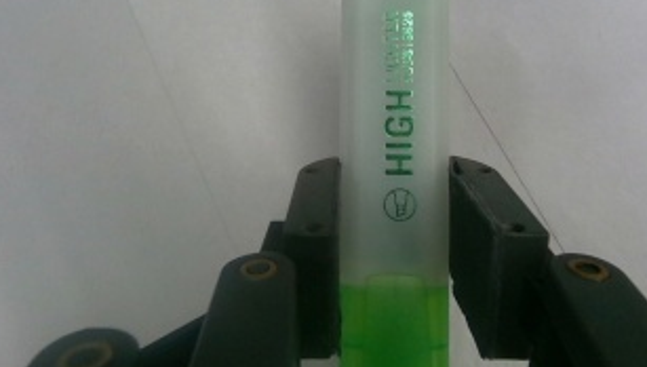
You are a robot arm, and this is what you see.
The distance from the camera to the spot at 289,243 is 7.3 cm.
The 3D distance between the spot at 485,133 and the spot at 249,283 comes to 10.9 cm.
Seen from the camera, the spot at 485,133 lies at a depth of 14.9 cm.
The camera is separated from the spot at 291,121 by 15.4 cm.
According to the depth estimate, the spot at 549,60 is 15.3 cm from the camera.
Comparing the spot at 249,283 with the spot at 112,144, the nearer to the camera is the spot at 249,283.
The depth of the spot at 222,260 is 14.6 cm.
